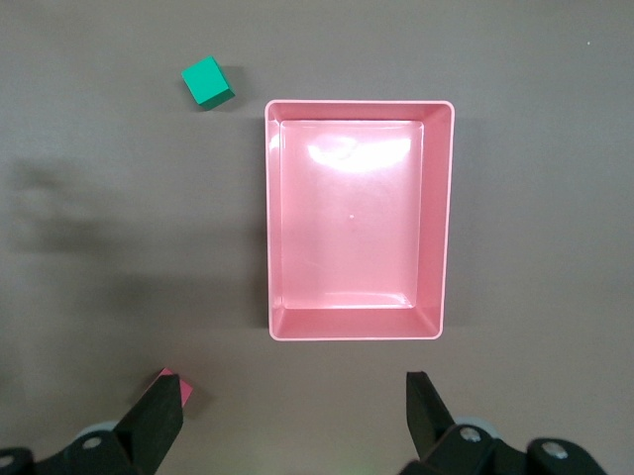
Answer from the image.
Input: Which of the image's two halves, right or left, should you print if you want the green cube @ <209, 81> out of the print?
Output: Right.
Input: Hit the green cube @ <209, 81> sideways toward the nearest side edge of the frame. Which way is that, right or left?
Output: Left.
